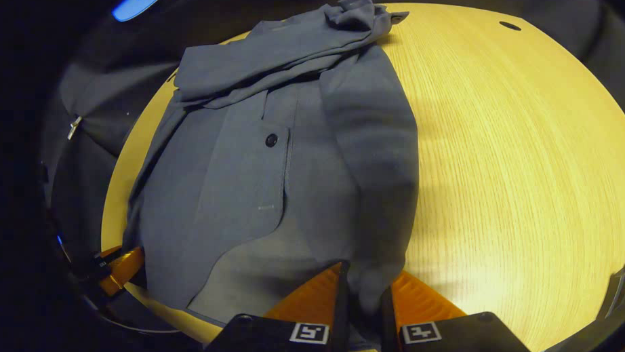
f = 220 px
measured depth of point (186, 150) (inches) = 10
distance between point (194, 72) and point (186, 150) (inches) = 5
depth reading for point (233, 35) (inches) = 19
est. distance point (233, 35) to point (463, 85) (inches) = 25
point (463, 85) distance from viewpoint (inches) = 7
point (420, 235) vs point (284, 314) farther = point (420, 235)
